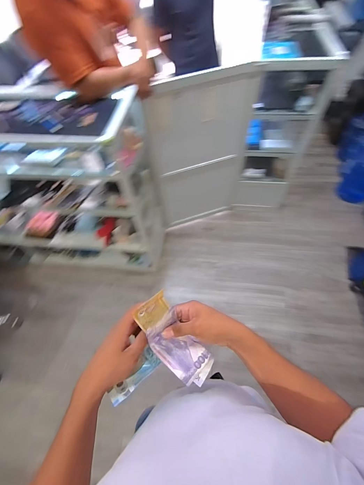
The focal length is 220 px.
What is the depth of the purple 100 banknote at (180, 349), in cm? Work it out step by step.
Opposite edges: (157, 323), (204, 381)
True size ≈ 12.9 cm
Apparent size = √((204 − 157)² + (381 − 323)²) = 75 px
Depth = focal length × true size / apparent size = 220 × 12.9 / 75 = 37.8 cm
